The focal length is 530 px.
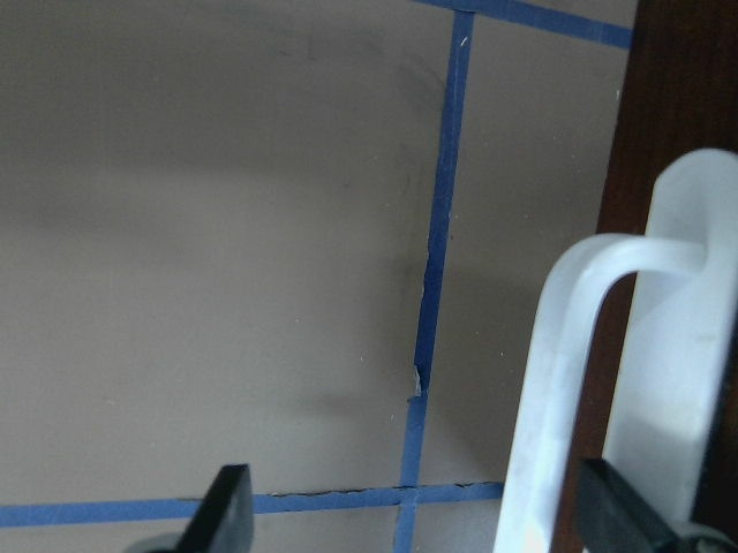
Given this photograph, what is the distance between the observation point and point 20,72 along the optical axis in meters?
0.202

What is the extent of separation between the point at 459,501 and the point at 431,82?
8.55 inches

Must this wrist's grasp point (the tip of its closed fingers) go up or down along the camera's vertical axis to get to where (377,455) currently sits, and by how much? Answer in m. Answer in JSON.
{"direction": "down", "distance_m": 0.033}

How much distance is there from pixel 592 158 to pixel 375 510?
0.214 metres

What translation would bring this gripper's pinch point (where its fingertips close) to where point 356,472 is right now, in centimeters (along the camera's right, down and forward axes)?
(-2.0, 4.1, 11.0)

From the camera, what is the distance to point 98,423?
0.231 meters

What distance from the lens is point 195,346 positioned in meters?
0.237

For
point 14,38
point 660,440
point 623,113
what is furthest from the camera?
point 14,38

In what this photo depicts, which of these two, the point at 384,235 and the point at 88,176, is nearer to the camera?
the point at 88,176

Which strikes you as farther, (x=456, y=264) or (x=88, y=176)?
(x=456, y=264)

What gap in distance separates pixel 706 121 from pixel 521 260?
0.446ft

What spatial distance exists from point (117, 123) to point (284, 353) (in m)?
0.120

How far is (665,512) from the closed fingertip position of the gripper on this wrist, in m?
0.067

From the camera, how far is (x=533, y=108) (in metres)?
0.262

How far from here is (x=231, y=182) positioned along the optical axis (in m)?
0.230

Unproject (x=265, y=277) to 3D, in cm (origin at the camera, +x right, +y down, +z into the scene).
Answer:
(-4.9, 0.2, 24.0)

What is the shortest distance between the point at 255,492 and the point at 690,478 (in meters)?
0.195

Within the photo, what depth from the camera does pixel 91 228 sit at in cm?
21.8

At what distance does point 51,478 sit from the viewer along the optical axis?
9.04 inches

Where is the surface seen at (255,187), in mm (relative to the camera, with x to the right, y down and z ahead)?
(-52, -38, 233)

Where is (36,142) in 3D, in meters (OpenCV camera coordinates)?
(-0.133, -0.051, 0.208)

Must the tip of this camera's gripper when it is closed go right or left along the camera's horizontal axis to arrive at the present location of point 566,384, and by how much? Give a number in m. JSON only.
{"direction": "right", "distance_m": 0.035}

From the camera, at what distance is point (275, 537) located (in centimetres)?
26.2

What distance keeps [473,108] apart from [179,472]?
218 mm

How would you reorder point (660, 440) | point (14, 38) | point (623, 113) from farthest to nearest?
point (14, 38), point (623, 113), point (660, 440)

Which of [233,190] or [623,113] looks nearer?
[623,113]

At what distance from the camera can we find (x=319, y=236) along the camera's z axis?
0.800 ft
